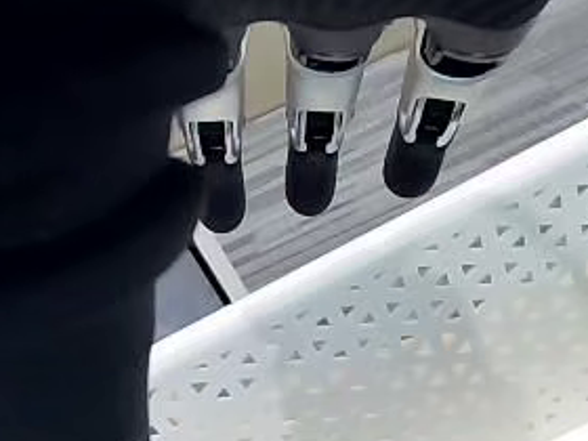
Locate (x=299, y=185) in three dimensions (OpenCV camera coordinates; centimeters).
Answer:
(0.2, -1.0, 18.9)

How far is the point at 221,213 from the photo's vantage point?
0.175 meters

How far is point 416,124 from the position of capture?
0.541 ft

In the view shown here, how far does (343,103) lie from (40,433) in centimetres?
12.6

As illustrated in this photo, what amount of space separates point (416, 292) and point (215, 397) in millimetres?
81

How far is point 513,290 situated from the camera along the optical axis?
224 mm

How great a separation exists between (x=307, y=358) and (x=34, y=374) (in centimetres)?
17.6

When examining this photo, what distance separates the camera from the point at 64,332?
0.052 metres

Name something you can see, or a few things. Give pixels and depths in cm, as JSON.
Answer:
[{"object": "white laundry basket", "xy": [528, 292], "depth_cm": 22.6}]

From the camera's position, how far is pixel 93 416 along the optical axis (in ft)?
0.185

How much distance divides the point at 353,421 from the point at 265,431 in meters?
0.034

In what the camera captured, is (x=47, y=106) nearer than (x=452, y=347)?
Yes

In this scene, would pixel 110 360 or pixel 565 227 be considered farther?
pixel 565 227

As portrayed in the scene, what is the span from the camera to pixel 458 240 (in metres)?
0.211

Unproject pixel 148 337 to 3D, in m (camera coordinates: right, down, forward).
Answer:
(-0.014, 0.012, 0.062)

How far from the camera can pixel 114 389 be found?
2.26 inches

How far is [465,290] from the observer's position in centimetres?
22.0
